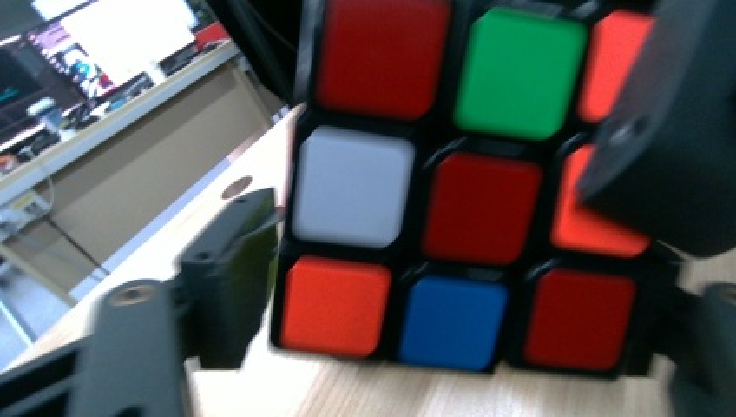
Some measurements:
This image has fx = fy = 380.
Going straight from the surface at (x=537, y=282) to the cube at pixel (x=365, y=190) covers 1.7in.
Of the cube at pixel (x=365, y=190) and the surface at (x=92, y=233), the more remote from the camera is the surface at (x=92, y=233).
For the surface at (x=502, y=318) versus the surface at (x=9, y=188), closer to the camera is the surface at (x=502, y=318).
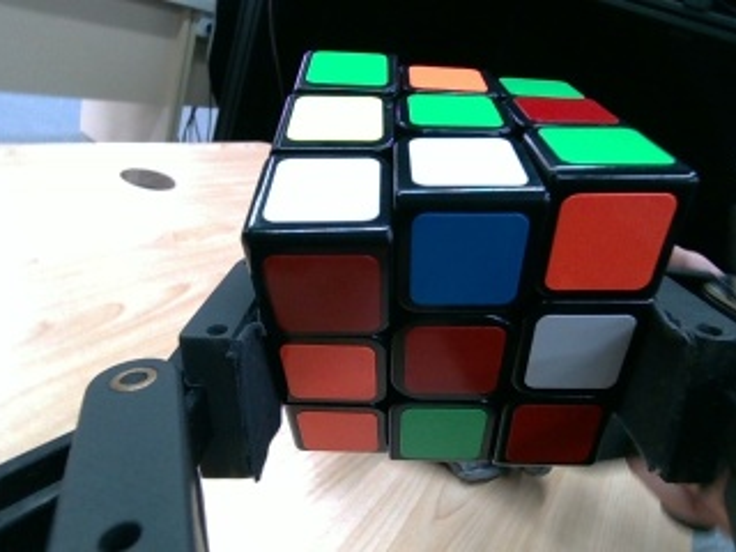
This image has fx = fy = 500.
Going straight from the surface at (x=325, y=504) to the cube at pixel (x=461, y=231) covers 8.1in.
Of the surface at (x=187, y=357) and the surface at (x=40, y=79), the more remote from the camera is the surface at (x=40, y=79).
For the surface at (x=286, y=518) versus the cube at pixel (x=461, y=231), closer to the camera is the cube at pixel (x=461, y=231).
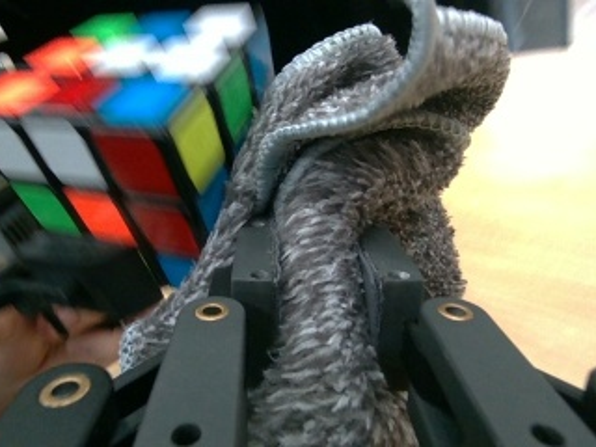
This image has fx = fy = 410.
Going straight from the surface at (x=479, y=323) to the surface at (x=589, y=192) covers 11.3in.
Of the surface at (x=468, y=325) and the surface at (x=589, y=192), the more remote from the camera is the surface at (x=589, y=192).
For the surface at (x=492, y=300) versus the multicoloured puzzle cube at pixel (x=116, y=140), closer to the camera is the multicoloured puzzle cube at pixel (x=116, y=140).
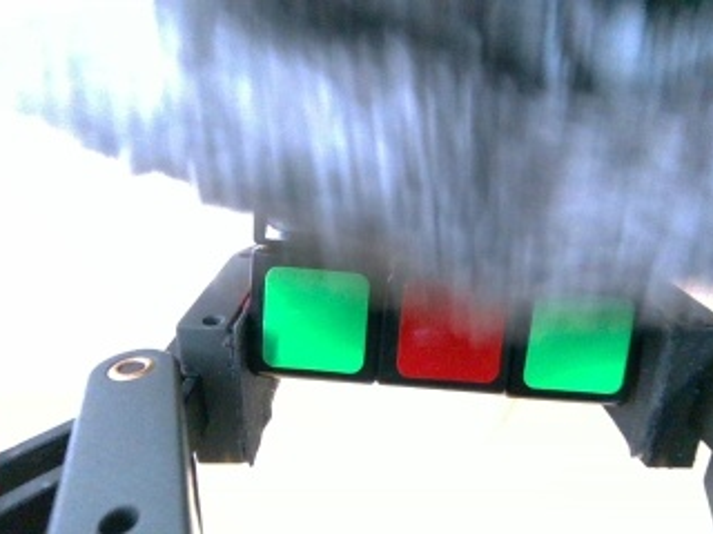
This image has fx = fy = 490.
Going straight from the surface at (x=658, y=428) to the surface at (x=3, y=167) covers 18.7in.
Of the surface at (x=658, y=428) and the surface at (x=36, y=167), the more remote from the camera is the surface at (x=36, y=167).
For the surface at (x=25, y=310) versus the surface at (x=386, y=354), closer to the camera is the surface at (x=386, y=354).
